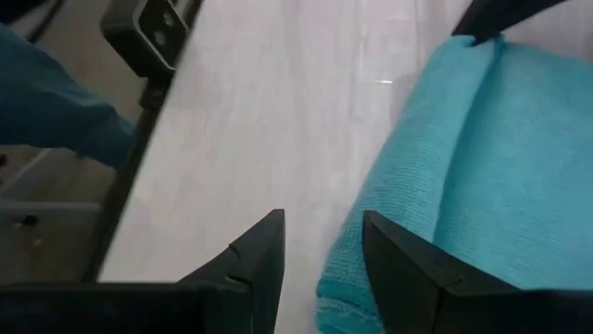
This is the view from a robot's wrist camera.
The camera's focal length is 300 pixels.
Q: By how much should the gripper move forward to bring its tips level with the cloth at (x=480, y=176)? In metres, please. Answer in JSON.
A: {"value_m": 0.051}
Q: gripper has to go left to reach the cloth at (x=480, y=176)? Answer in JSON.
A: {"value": false}
